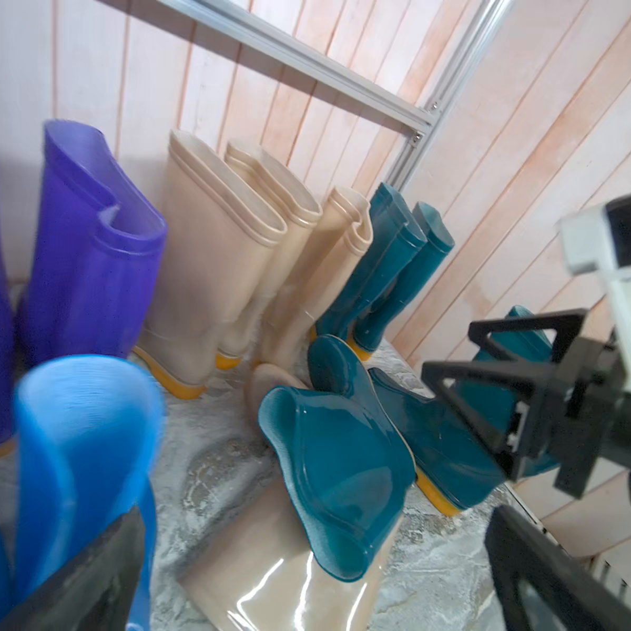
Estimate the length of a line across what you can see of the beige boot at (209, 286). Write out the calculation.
Physical span ≈ 26.2 cm
Edge pixels: (191, 398), (230, 169)
Span in the image = √((230 − 191)² + (398 − 169)²) = 232 px
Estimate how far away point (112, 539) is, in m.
0.08
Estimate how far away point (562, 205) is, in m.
0.59
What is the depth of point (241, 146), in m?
0.41
